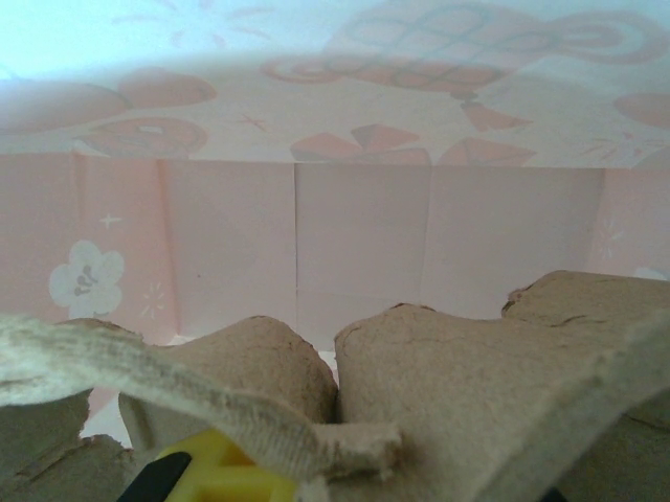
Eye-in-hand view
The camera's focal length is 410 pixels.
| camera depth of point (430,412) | 2.5 in |
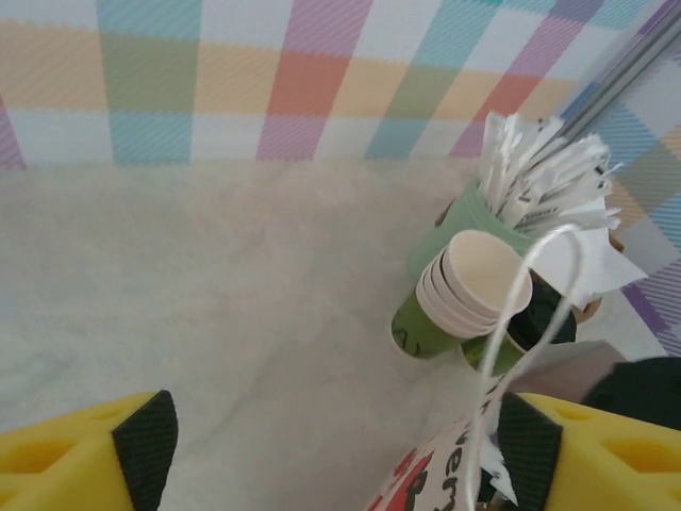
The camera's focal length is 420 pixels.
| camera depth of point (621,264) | 24.7 in |
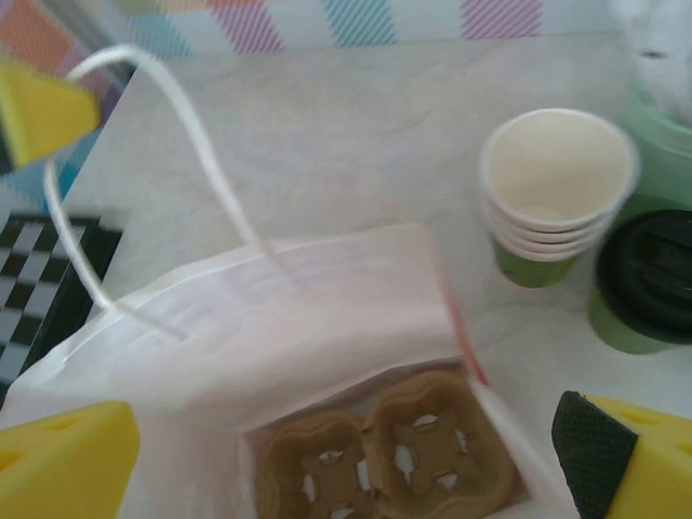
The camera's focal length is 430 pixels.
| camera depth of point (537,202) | 12.3 in |
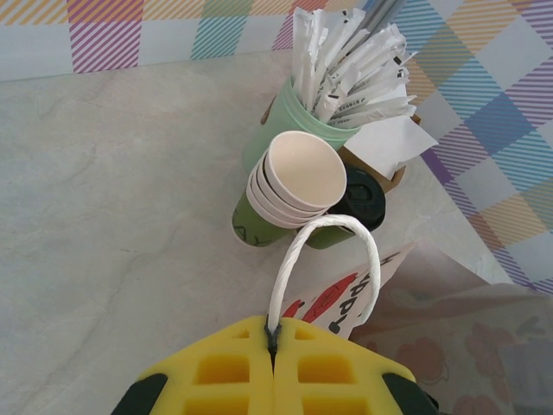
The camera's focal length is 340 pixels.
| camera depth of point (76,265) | 13.9 in |
